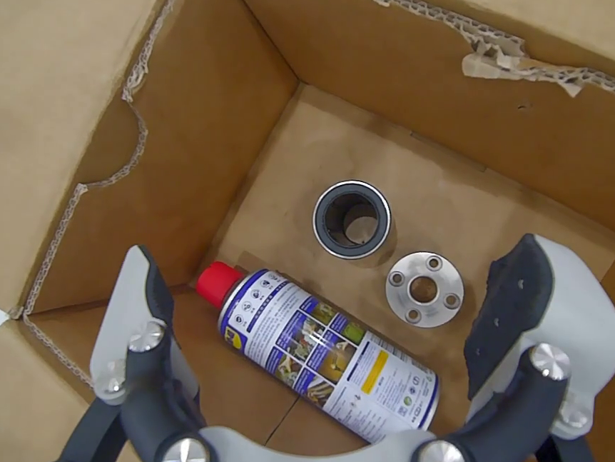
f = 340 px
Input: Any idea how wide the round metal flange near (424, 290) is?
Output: About 5.6 cm.
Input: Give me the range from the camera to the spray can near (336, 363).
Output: About 22.5 cm.
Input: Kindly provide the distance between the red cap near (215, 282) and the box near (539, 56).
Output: About 24.2 cm.
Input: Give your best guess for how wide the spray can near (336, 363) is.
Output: About 6.2 cm.
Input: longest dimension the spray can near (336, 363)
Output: About 19.3 cm.
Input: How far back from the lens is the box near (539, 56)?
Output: About 12.4 cm.
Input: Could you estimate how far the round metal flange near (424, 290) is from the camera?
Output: About 25.5 cm.
